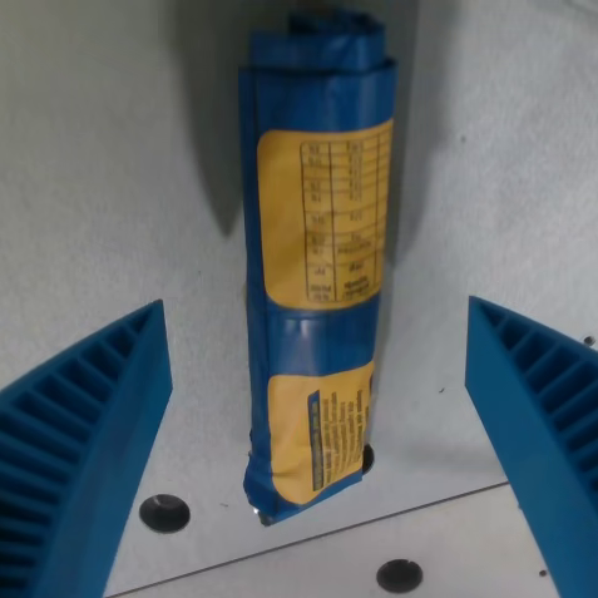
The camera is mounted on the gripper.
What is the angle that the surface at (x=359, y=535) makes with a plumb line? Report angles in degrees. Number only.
90

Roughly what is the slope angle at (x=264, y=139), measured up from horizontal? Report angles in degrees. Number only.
44

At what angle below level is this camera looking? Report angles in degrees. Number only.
63

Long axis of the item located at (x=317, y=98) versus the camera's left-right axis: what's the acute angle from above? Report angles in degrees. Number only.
89

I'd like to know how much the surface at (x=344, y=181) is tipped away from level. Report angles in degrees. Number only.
5

